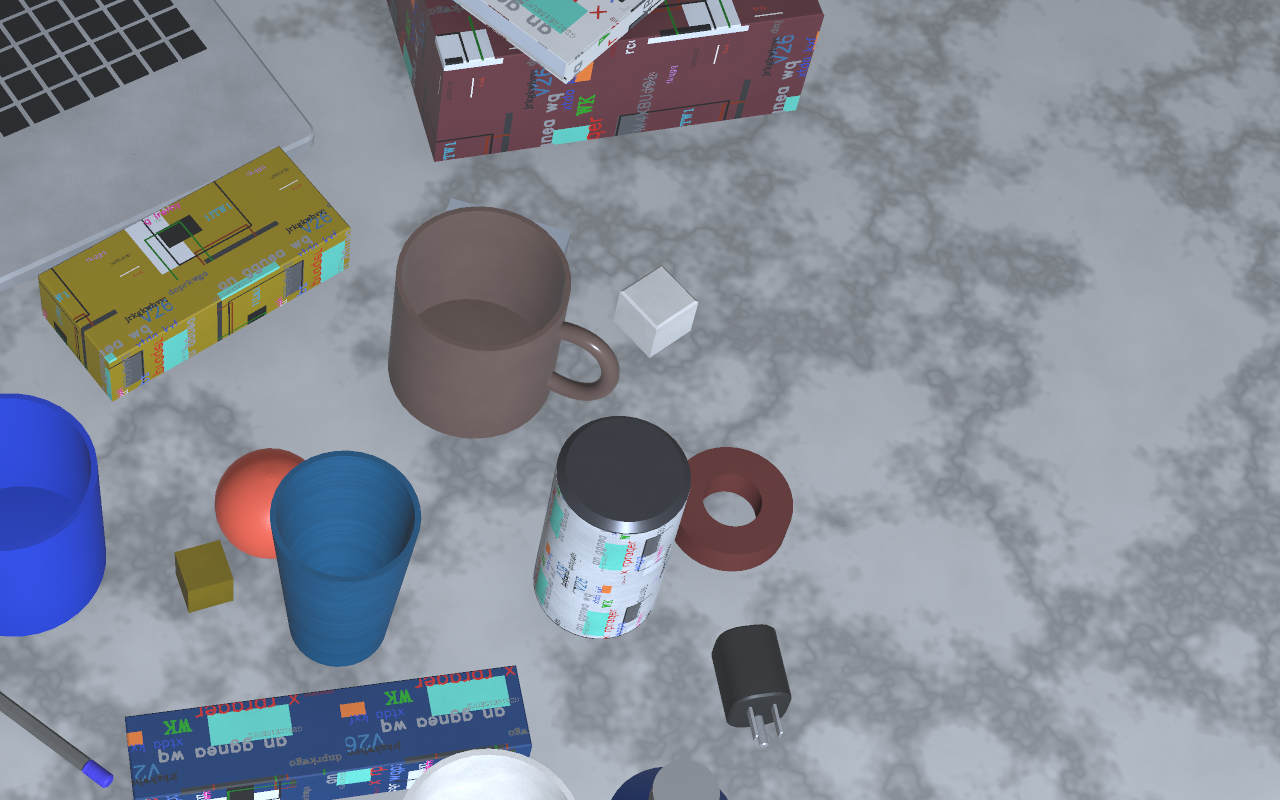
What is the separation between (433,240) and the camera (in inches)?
51.81

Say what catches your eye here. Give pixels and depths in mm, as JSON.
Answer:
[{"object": "cup", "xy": [344, 538], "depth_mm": 1245}]

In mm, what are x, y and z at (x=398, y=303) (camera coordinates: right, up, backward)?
(-125, 50, -1282)

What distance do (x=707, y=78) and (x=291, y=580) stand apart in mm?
427

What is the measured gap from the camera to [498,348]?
1.265 metres

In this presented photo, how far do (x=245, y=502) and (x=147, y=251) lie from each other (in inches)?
6.68

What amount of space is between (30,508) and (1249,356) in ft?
2.274

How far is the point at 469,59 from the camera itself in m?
1.361

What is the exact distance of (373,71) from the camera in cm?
146.0

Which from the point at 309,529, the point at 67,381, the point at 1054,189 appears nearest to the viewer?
the point at 309,529

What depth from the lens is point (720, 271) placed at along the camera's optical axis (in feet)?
4.652

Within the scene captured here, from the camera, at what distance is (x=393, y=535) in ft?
4.005

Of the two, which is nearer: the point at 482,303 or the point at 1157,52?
the point at 482,303

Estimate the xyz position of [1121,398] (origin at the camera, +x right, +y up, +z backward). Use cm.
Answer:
(27.5, 0.1, -140.9)

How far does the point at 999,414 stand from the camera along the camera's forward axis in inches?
54.79

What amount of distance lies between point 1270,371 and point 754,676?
1.297 ft

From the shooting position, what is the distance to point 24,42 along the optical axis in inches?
55.98
